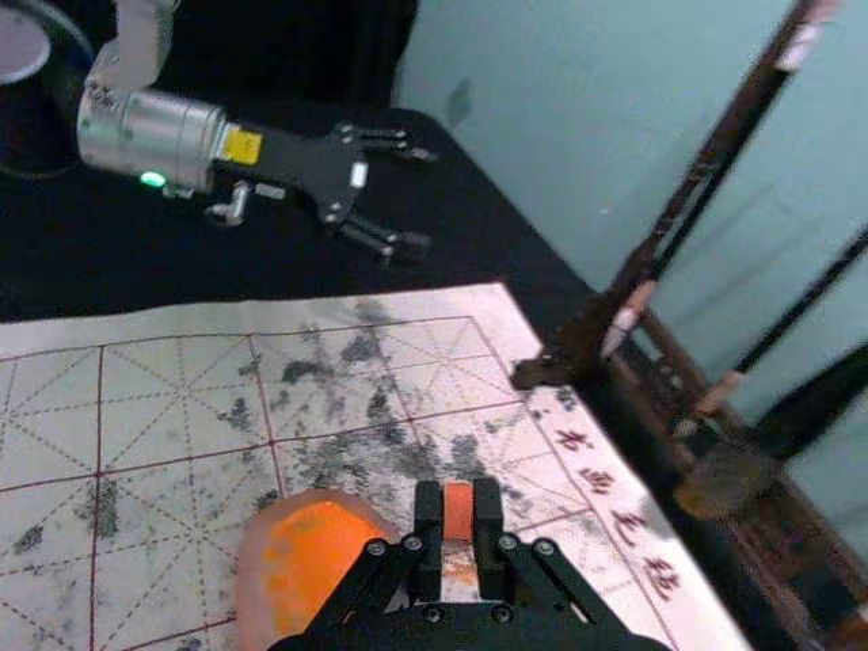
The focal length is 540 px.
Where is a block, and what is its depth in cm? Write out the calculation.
Position in the image: (460, 513)
Endpoints: (457, 480), (457, 541)
Size in pixels = 541 - 480 = 61 px
Physical size ~ 1.7 cm
Distance = focal length * physical size / size in pixels = 540 * 1.7 / 61 = 15.0 cm
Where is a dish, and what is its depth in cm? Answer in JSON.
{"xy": [254, 582], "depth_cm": 27.4}
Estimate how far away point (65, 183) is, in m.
0.490
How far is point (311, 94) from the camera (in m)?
0.927
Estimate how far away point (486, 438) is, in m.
0.391
